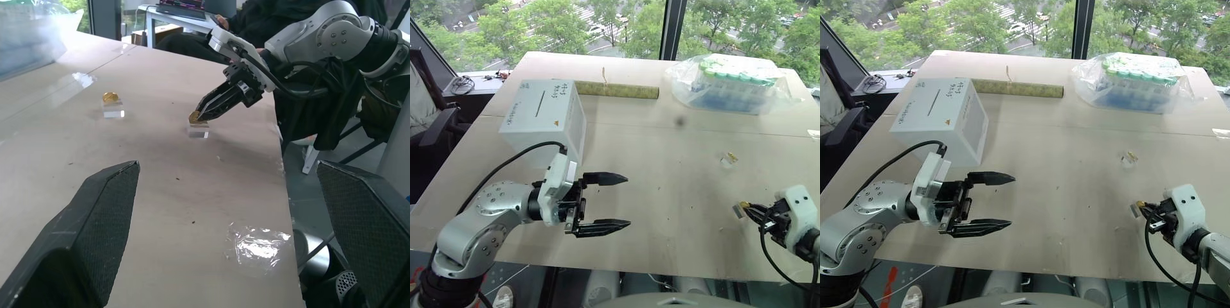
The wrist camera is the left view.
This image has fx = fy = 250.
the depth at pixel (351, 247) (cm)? 7.8 cm
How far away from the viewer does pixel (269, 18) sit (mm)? 927 mm
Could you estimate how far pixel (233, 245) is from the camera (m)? 0.231 m
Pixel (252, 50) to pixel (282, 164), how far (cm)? 15.8 cm
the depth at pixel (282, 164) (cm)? 35.5 cm
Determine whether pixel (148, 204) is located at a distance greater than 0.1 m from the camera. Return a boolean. true
